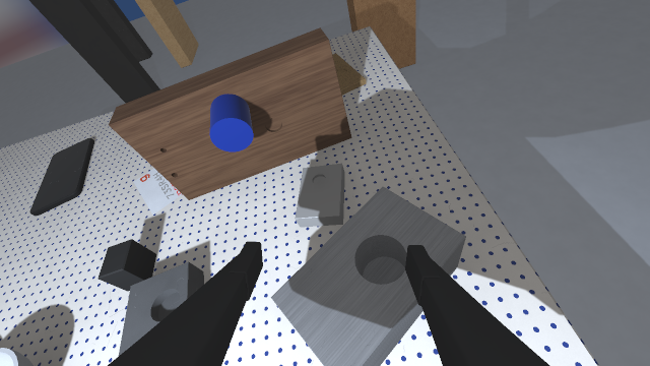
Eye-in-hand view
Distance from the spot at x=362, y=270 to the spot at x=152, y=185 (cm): 29.2 cm
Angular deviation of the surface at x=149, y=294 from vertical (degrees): 90°
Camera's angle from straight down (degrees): 41°
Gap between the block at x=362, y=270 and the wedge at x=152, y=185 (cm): 21.7 cm
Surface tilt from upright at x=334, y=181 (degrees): 90°
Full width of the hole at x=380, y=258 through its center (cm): 3.4 cm
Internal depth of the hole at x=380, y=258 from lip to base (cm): 3.6 cm
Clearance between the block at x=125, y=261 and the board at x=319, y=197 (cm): 15.5 cm
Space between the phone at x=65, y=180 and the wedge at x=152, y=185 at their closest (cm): 10.9 cm
